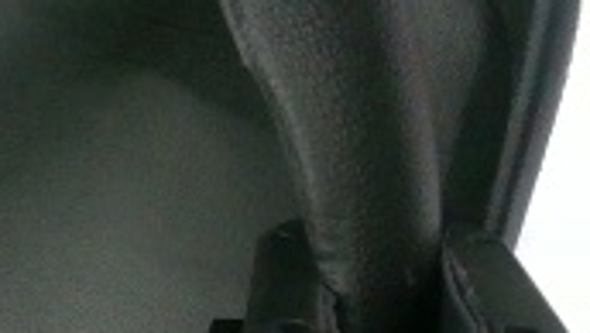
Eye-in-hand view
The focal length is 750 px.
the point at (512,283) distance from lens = 83 millimetres
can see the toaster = False
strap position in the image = (382,231)
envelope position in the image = Envelope not visible
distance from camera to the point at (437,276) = 90 millimetres
